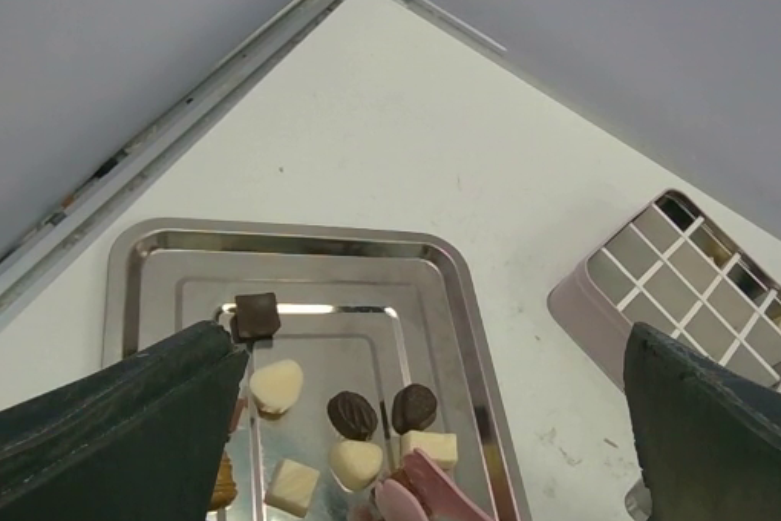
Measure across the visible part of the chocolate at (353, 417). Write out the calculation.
Physical size ~ 3.4 cm
Edges: (333, 397), (371, 435)
Size in pixels = sqrt((371 - 333)**2 + (435 - 397)**2) = 54 px
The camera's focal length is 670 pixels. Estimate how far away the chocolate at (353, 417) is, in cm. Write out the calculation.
Distance from the camera = focal length * physical size / size in pixels = 670 * 3.4 / 54 = 42.2 cm
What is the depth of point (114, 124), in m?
0.50
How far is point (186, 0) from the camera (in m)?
0.49
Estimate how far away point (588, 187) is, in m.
0.67
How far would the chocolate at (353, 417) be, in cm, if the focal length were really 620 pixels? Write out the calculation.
Distance from the camera = focal length * physical size / size in pixels = 620 * 3.4 / 54 = 39.0 cm
